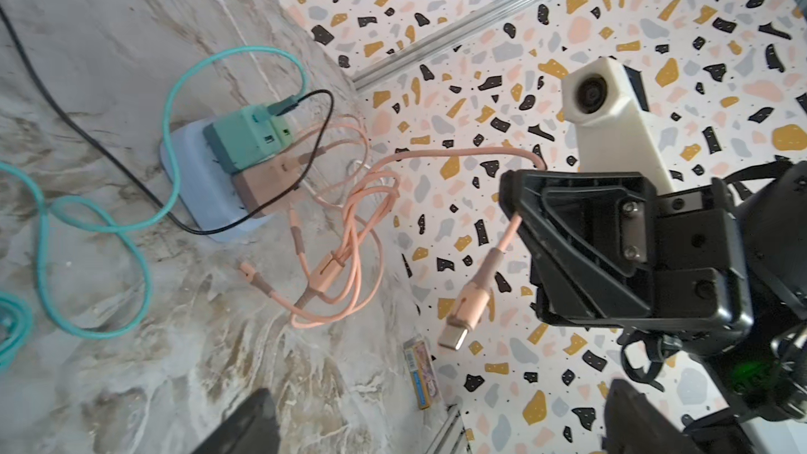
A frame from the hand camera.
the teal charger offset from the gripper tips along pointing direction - 8.9 inches
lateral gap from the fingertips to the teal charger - 6.0 inches to the left
